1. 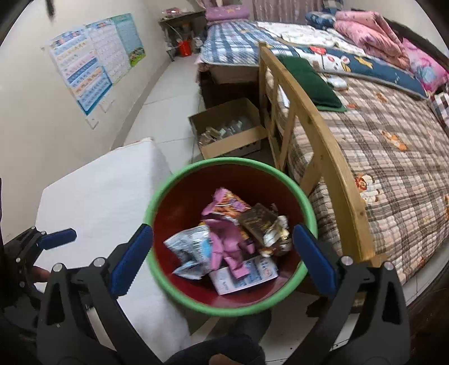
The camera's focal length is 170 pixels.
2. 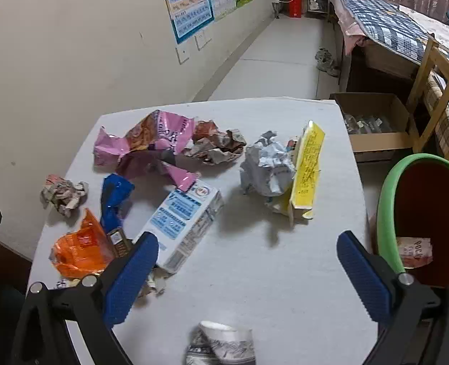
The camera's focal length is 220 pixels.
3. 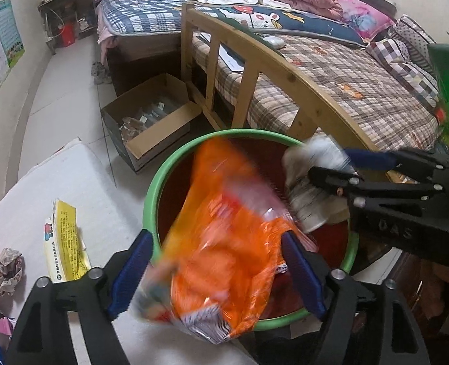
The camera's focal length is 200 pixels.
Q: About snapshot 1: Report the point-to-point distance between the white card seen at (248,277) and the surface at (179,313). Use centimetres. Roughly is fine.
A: 13 cm
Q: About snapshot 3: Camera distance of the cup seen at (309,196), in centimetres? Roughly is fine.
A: 16 cm
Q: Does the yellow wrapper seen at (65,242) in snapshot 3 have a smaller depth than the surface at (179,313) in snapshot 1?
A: yep
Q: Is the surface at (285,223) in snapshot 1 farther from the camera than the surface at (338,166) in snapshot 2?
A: nope
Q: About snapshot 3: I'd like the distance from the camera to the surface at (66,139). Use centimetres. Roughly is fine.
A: 79 cm
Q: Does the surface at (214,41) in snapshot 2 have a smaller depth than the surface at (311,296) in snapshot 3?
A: nope
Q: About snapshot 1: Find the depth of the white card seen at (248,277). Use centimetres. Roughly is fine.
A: 26 cm
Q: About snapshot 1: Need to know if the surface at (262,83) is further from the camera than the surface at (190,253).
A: yep
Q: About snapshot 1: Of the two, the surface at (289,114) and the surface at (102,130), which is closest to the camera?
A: the surface at (289,114)
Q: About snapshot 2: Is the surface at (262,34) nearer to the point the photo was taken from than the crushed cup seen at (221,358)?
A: nope
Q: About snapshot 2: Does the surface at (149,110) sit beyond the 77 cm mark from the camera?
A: nope
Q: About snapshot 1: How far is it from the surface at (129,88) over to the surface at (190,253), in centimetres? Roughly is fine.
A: 154 cm
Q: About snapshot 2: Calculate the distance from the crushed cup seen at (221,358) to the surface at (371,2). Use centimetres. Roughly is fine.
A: 194 cm
